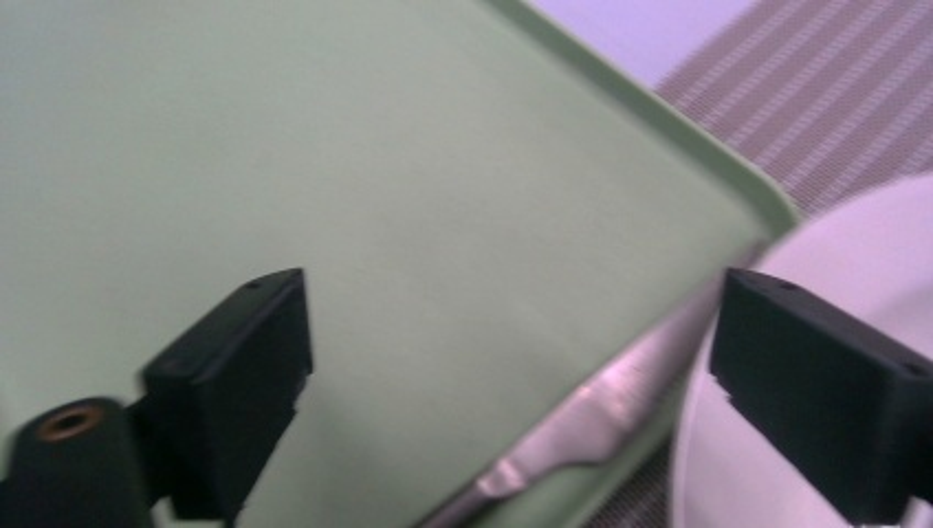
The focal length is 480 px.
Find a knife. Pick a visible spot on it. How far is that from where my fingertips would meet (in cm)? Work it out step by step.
Where the fingertips would meet: pixel (503, 291), depth: about 11.2 cm
Knife: pixel (604, 412), depth: about 15.5 cm
Forward = object depth - fingertip depth = 15.5 - 11.2 = 4.3 cm
Right of the fingertips: about 3.6 cm
Down from the fingertips: about 4.2 cm
Straight-line distance = sqrt(forward^2 + right^2 + down^2) = sqrt(4.3^2 + 3.6^2 + 4.2^2) = 7.0 cm
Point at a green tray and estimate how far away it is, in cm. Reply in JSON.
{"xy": [397, 146], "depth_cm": 19.9}
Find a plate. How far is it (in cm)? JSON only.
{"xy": [857, 256], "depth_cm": 13.6}
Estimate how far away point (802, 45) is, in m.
0.201
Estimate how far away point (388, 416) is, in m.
0.162
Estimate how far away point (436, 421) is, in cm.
16.0
